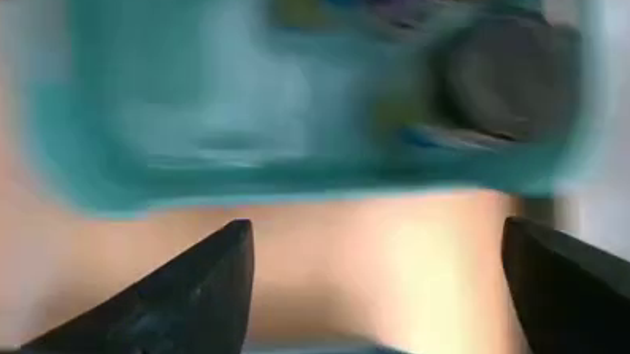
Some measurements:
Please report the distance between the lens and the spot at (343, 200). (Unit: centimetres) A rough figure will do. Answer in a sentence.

The spot at (343, 200) sits 26 centimetres from the camera.

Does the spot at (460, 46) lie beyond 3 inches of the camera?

Yes

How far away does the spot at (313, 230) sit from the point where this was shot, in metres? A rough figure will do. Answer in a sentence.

The estimated depth of the spot at (313, 230) from the camera is 0.26 metres.

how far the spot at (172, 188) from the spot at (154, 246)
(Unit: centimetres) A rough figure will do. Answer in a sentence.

Between the spot at (172, 188) and the spot at (154, 246), the distance is 3 centimetres.

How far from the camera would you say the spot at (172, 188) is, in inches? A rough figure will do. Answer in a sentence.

The camera sees the spot at (172, 188) at a depth of 9 inches.

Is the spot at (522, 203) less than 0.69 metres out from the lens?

Yes

